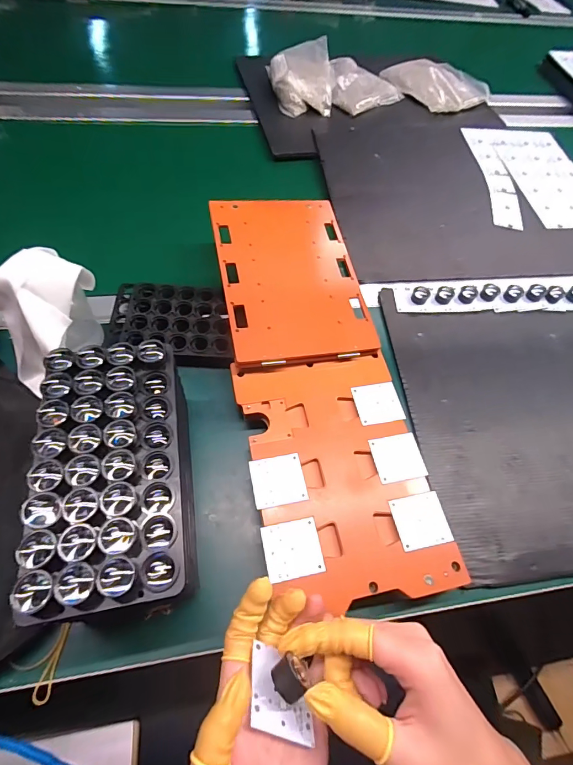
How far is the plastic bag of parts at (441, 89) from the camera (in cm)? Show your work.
Edge pixels: (379, 73), (489, 96)
True span ≈ 23.3 cm
Apparent span = sqrt((489 - 379)^2 + (96 - 73)^2) = 112 px
Focal length ≈ 390 px
Distance = focal length * true span / apparent span = 390 * 23.3 / 112 = 81.1 cm
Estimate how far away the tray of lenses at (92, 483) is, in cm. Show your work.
Edge pixels: (101, 347), (101, 613)
True span ≈ 19.1 cm
Apparent span = 613 - 347 = 266 px
Distance = focal length * true span / apparent span = 390 * 19.1 / 266 = 28.0 cm
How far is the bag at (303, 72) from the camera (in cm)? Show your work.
Edge pixels: (323, 35), (323, 117)
True span ≈ 15.5 cm
Apparent span = 117 - 35 = 82 px
Distance = focal length * true span / apparent span = 390 * 15.5 / 82 = 73.7 cm
